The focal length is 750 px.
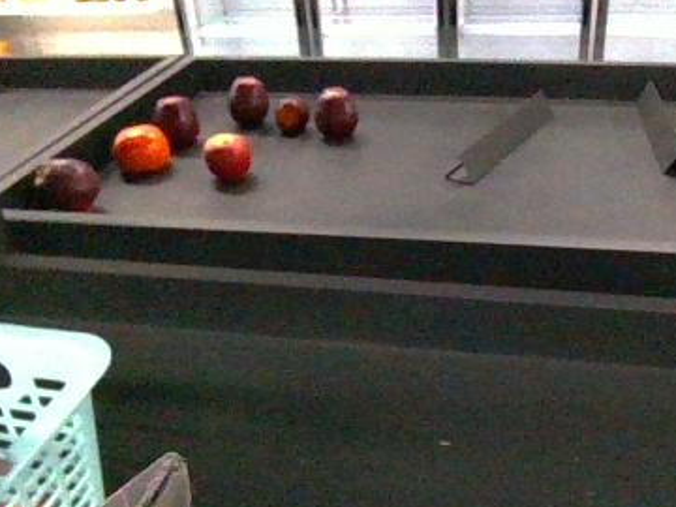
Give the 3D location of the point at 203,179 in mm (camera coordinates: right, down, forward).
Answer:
(-219, -121, 1300)

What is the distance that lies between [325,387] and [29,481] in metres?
0.360

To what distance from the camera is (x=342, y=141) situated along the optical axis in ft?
4.677

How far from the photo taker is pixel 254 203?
1.197 m

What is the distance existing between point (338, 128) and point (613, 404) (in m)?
0.842

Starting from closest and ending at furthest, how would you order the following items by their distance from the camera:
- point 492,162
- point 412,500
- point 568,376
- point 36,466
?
point 36,466, point 412,500, point 568,376, point 492,162

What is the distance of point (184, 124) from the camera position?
1.419m

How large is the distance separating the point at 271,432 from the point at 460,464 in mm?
188

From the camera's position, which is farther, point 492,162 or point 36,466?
point 492,162

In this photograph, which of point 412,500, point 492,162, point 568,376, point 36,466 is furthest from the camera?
point 492,162

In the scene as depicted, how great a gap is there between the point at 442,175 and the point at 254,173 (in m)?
0.319

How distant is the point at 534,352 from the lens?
0.793m

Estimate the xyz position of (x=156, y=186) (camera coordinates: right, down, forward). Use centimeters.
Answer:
(-29.2, -10.6, 128.6)

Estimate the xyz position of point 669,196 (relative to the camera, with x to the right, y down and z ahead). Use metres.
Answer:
(0.510, -0.090, 1.109)

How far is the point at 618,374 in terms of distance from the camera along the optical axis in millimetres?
756

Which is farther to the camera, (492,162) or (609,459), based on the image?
(492,162)

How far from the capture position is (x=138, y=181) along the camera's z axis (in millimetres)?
1308

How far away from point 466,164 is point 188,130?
1.698 ft

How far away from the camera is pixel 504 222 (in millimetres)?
1075

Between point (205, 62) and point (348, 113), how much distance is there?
0.479 meters

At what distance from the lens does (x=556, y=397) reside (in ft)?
2.397

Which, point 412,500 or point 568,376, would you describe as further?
point 568,376

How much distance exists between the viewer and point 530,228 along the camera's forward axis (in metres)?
1.050
